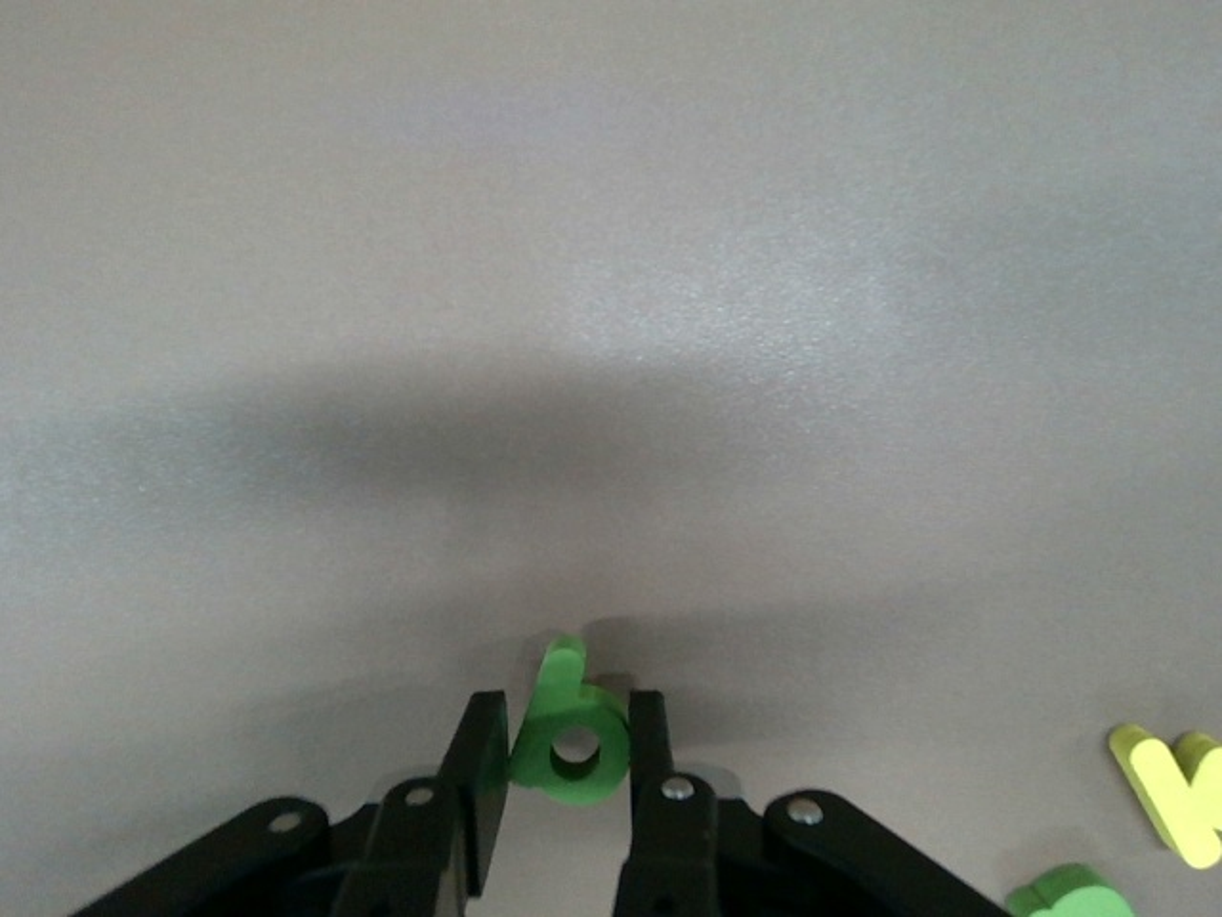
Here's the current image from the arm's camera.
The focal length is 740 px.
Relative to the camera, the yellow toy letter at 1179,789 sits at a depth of 16.2 centimetres.
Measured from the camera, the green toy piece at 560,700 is 15.1 centimetres away.
